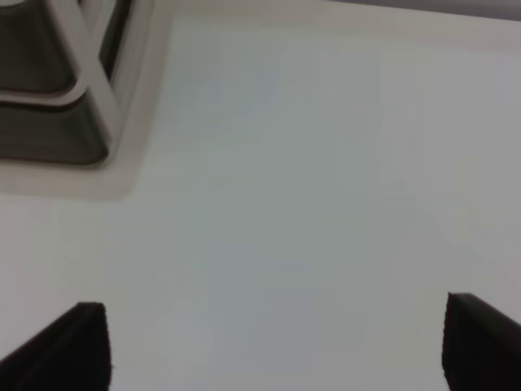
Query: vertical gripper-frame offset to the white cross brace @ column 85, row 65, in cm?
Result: Moving 2.5 centimeters up aligns it.
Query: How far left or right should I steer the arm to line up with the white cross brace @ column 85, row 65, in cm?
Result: Around 11.3 centimeters to the left.
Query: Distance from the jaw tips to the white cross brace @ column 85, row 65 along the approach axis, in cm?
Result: Still 24.8 centimeters.
